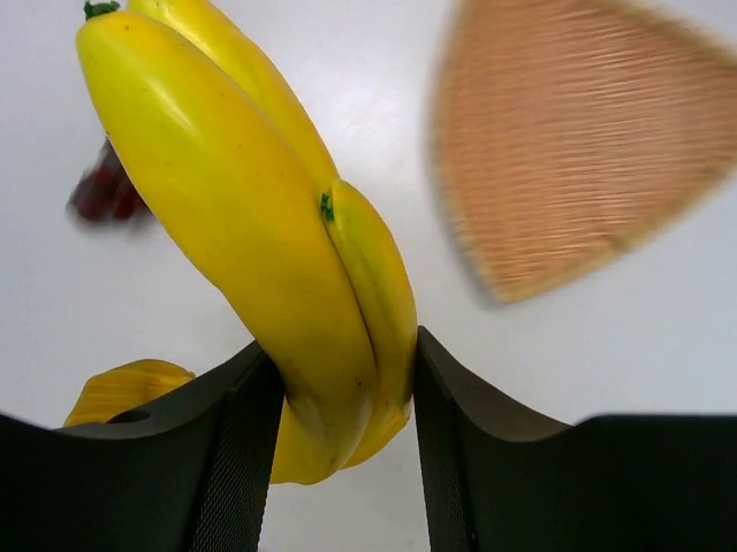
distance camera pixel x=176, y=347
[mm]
352 mm
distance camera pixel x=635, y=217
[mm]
310 mm
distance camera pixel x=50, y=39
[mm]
331 mm
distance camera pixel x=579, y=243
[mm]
317 mm
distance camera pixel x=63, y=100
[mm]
335 mm
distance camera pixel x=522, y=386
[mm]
354 mm
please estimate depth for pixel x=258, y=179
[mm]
88 mm
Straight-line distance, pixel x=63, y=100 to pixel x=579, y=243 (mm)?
394 mm
